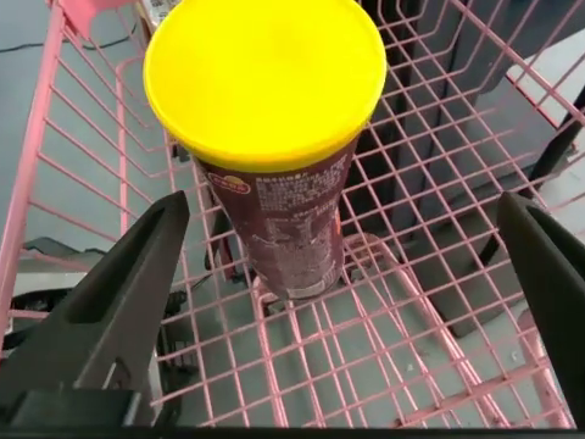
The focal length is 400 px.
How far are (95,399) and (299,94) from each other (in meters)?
0.089

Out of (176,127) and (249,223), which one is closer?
(176,127)

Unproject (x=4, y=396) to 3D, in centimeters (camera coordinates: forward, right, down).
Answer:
(6.7, -4.7, 2.9)

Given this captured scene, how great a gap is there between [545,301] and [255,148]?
0.084m

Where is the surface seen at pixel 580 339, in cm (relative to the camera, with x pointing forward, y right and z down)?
(8.2, 6.1, 2.6)

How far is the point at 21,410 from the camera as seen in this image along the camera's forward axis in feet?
0.211

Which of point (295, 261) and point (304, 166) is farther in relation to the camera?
point (295, 261)

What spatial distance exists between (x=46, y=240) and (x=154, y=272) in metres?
0.850

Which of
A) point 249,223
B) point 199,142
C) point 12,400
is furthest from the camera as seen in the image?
point 249,223

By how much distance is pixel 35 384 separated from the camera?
0.069 m

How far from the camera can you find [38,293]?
0.732 meters

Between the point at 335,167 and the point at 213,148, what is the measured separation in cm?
4.0

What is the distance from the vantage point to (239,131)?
113 millimetres

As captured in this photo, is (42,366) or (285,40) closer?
(42,366)

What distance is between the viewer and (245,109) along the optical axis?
0.115 m

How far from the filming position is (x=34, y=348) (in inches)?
2.99

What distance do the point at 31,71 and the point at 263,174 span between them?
171.9cm

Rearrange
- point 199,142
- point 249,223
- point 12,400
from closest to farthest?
point 12,400 < point 199,142 < point 249,223

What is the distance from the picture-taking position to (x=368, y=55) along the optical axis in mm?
120

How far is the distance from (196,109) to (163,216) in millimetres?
32

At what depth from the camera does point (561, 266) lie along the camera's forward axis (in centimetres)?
9.0

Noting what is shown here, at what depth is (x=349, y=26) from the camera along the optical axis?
123 millimetres

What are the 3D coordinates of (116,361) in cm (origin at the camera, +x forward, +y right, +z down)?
(8.3, -3.6, 2.9)
